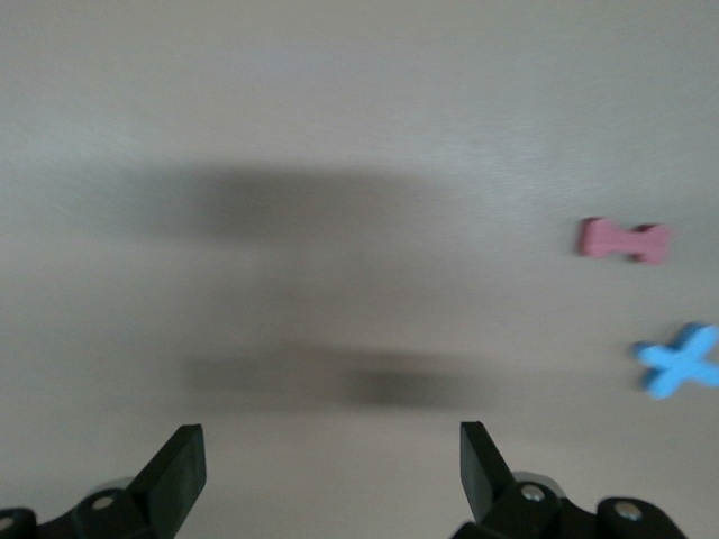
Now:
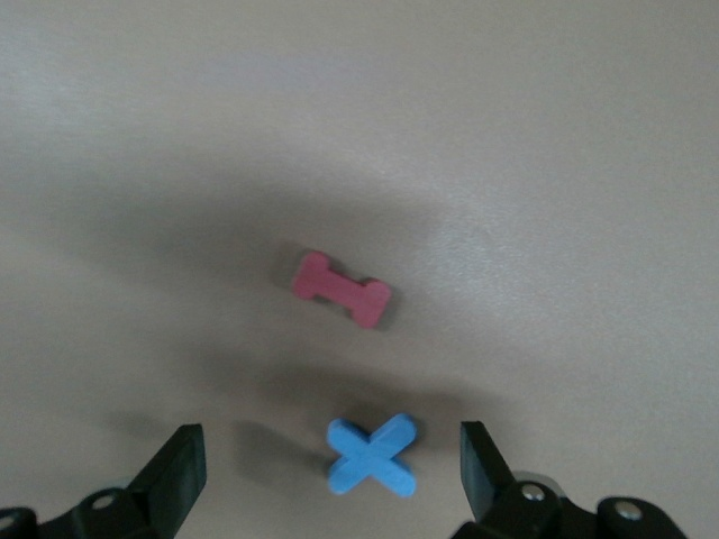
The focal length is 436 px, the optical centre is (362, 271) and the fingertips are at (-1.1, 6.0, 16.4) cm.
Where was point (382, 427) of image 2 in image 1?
[691, 337]
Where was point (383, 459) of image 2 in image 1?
[696, 362]
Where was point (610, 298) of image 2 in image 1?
out of view
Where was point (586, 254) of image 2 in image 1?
out of view
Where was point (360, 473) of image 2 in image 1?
[677, 378]
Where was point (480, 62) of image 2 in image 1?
out of view
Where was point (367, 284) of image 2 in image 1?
[648, 230]
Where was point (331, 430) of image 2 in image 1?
[640, 352]
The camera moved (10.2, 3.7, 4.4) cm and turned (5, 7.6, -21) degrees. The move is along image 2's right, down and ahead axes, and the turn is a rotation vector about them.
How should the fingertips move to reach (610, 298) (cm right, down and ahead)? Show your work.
Match in image 1: out of view, so can't triangulate
Estimated depth ≈ 15.7 cm
Right of the camera = (x - centre x) × depth / focal length = (610 - 362) × 15.7 / 436 = 8.9 cm
Down from the camera = (y - centre y) × depth / focal length = (298 - 271) × 15.7 / 436 = 1.0 cm
Offset = (right, down, depth) - fingertips = (8.9, 1.0, 15.7) - (-1.1, 6.0, 16.4) = (10.0, -5.0, -0.7) cm
Is that point where the fingertips would close? no
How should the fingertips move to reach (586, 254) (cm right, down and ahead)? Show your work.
Match in image 1: out of view, so can't triangulate
Estimated depth ≈ 15.5 cm
Right of the camera = (x - centre x) × depth / focal length = (586 - 362) × 15.5 / 436 = 8.0 cm
Down from the camera = (y - centre y) × depth / focal length = (254 - 271) × 15.5 / 436 = -0.6 cm
Offset = (right, down, depth) - fingertips = (8.0, -0.6, 15.5) - (-1.1, 6.0, 16.4) = (9.1, -6.6, -0.9) cm
Is that point where the fingertips would close? no
